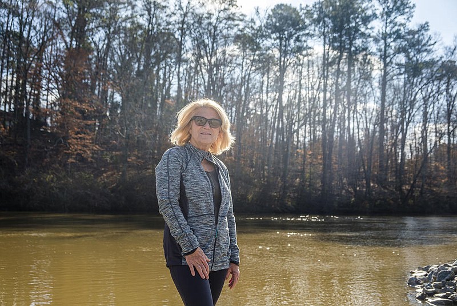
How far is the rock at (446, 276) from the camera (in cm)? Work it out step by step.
Opposite edges: (436, 276), (455, 274)
True span ~ 25.9 cm
Apparent span = sqrt((455 - 436)**2 + (276 - 274)**2) = 19 px
Focal length ~ 490 px
Distance from the camera = focal length * true span / apparent span = 490 * 25.9 / 19 = 667.9 cm
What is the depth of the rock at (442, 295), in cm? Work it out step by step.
Opposite edges: (433, 296), (450, 294)
True span ~ 21.3 cm
Apparent span = sqrt((450 - 433)**2 + (296 - 294)**2) = 17 px
Distance from the camera = focal length * true span / apparent span = 490 * 21.3 / 17 = 613.9 cm
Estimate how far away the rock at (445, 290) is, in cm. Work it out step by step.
Opposite edges: (437, 291), (456, 291)
True span ~ 24.8 cm
Apparent span = 456 - 437 = 19 px
Distance from the camera = focal length * true span / apparent span = 490 * 24.8 / 19 = 639.6 cm
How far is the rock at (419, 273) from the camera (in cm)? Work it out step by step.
Opposite edges: (411, 272), (427, 273)
True span ~ 24.1 cm
Apparent span = sqrt((427 - 411)**2 + (273 - 272)**2) = 16 px
Distance from the camera = focal length * true span / apparent span = 490 * 24.1 / 16 = 738.1 cm
